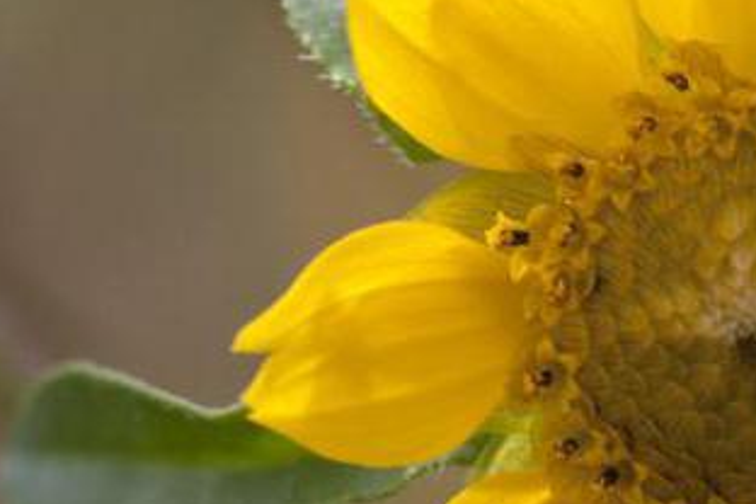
Give me the range from the camera to the yellow flower. Tell me briefly.
0.116 m.
